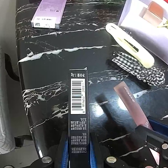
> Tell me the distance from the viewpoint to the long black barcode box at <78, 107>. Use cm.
10.6 cm
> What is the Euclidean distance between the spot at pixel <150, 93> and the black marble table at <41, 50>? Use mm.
197 mm
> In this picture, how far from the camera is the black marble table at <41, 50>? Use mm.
185 mm
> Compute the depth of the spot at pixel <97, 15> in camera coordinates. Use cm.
24.0 cm
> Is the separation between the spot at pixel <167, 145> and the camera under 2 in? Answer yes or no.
no
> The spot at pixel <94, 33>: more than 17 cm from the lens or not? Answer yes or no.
yes
